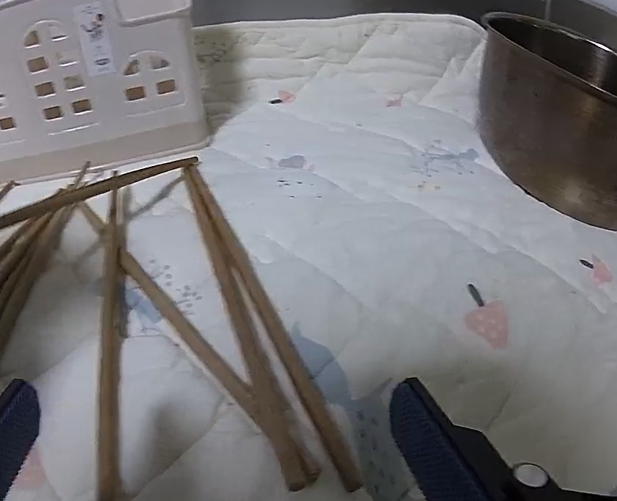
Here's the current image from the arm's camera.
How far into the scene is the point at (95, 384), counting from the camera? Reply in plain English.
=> About 174 mm.
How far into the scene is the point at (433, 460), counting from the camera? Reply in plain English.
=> About 90 mm.
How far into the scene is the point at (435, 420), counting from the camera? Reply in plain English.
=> About 93 mm.
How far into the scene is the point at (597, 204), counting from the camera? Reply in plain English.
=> About 247 mm.
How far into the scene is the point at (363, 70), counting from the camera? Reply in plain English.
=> About 397 mm.
